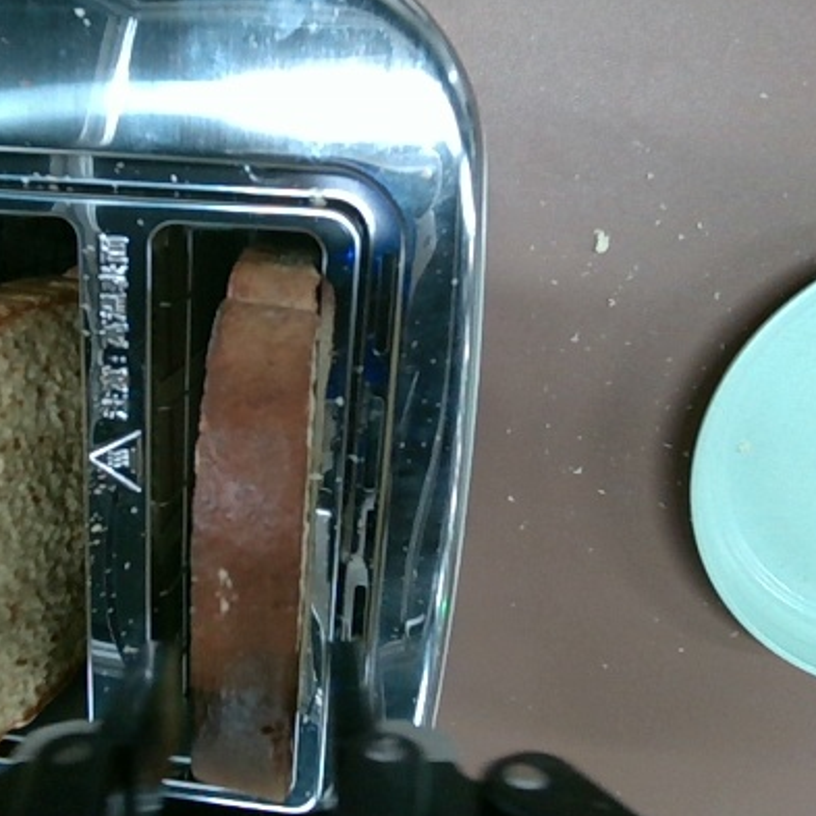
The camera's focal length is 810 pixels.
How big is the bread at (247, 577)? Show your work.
Real span ≈ 10.6 cm
Opposite edges: (230, 788), (275, 252)
Span in the image = √((275 - 230)² + (788 - 252)²) = 538 px
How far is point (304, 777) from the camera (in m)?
0.199
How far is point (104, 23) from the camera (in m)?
0.156
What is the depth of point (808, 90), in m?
0.307
